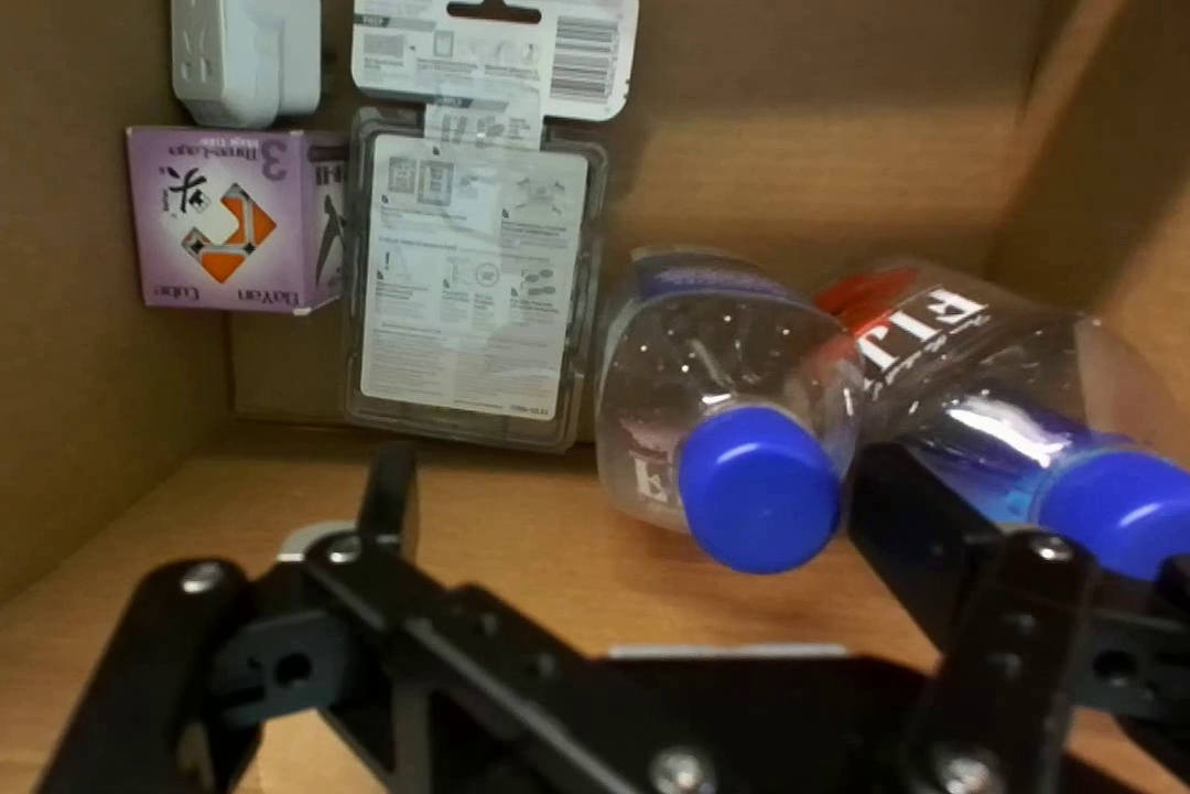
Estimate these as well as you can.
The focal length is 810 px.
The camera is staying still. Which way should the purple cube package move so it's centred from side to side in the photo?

right

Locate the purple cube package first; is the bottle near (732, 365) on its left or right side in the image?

right

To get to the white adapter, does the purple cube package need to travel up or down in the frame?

up

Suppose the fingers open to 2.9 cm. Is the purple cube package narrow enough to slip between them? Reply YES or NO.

NO

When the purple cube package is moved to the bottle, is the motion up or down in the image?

down

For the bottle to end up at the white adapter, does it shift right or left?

left

